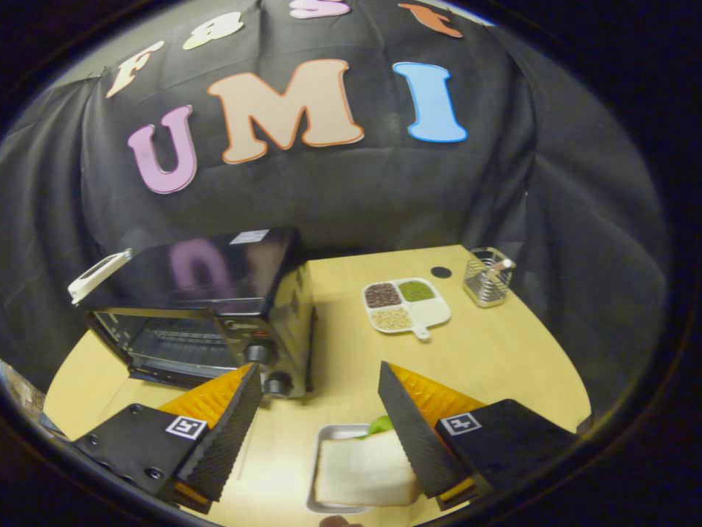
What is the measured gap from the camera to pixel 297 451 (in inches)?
7.58

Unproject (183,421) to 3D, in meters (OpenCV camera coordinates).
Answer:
(-0.060, 0.068, 0.053)

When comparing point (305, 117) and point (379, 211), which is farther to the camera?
point (379, 211)

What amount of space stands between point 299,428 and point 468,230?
0.69 m

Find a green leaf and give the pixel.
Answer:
(380, 424)

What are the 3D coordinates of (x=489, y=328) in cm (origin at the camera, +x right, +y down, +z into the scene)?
(24.7, 12.5, 35.7)

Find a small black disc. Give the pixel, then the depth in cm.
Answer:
[442,273], 52.5 cm

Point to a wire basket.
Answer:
(488,277)

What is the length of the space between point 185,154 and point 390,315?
0.71 metres

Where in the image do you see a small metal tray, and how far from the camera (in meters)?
(349, 430), 0.211 meters

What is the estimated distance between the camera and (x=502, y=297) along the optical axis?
39.6 centimetres

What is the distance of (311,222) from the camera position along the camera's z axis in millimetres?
638

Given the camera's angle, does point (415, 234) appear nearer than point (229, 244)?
No

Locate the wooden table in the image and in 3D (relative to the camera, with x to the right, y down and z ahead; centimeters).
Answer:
[508, 366], at (25.0, 17.4, 27.8)

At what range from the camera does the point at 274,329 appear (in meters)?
0.18

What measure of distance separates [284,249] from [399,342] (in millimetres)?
239

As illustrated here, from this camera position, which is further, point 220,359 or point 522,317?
point 522,317

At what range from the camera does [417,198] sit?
1.977 ft

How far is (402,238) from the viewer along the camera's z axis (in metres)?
0.67

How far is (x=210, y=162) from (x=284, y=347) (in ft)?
2.00

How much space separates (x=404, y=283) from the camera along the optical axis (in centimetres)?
48.7

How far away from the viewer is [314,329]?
39.3 cm

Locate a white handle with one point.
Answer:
[99, 276]
